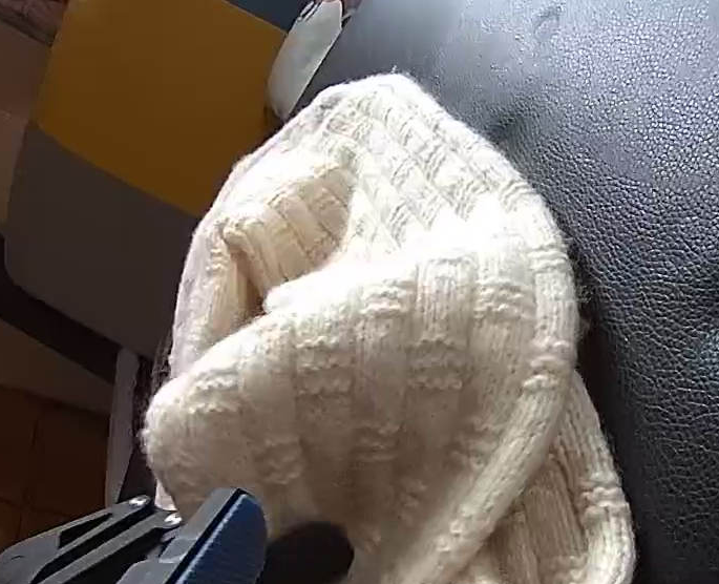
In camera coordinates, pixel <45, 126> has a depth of 107.4 cm.
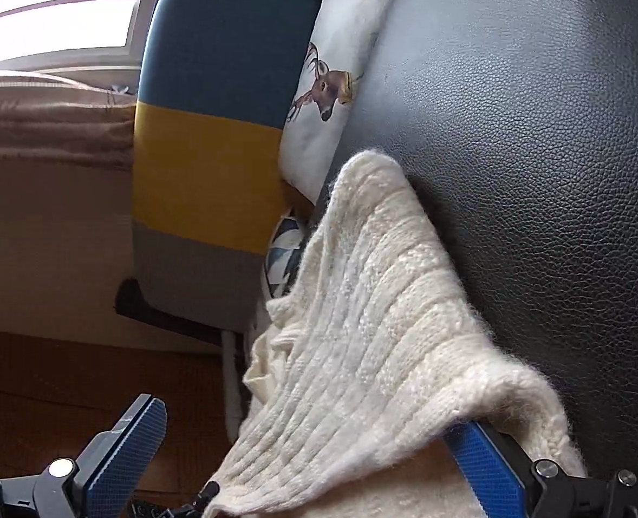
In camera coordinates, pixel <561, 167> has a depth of 9.7 cm.
